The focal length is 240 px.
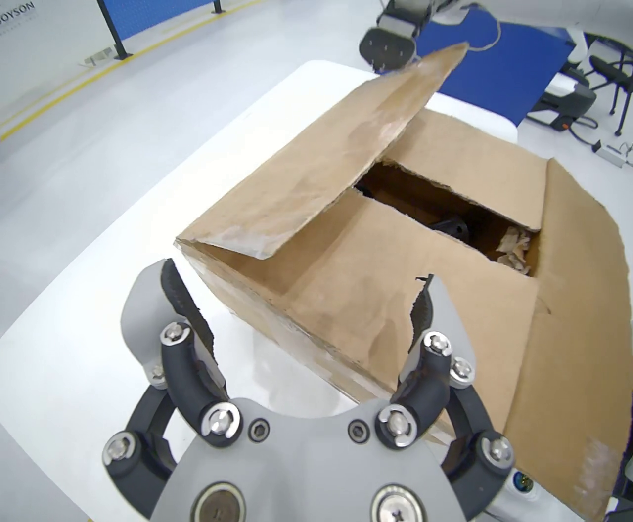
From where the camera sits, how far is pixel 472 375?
8.2 centimetres

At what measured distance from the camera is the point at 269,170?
0.647 ft

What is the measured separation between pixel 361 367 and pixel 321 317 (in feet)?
0.121

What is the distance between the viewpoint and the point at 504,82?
2.580 feet

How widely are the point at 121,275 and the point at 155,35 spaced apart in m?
3.392

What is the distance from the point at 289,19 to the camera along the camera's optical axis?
8.676 ft

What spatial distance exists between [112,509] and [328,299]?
0.306 m

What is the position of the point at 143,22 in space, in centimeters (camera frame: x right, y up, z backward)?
(-161.8, 240.5, -208.3)

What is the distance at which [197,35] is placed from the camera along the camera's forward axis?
2.369m

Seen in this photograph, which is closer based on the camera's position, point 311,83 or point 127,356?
point 127,356

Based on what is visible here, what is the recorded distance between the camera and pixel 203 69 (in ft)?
6.531

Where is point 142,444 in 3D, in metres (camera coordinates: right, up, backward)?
(-0.046, -0.050, -0.062)

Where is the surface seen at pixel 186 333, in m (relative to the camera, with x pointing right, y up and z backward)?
(-0.040, -0.022, -0.076)

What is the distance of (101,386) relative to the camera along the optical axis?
0.845 ft

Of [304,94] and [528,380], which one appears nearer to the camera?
[528,380]

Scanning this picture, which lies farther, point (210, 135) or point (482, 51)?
point (210, 135)

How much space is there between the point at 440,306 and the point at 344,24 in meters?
3.837

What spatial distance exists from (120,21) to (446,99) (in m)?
3.064

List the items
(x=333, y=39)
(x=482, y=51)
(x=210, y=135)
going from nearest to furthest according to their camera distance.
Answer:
(x=482, y=51) → (x=210, y=135) → (x=333, y=39)

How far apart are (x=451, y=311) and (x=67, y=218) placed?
5.691ft

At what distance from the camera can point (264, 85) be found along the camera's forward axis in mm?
1885

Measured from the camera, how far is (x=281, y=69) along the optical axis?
2.026 metres

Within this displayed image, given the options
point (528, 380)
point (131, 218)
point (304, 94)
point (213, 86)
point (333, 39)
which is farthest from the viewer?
point (333, 39)
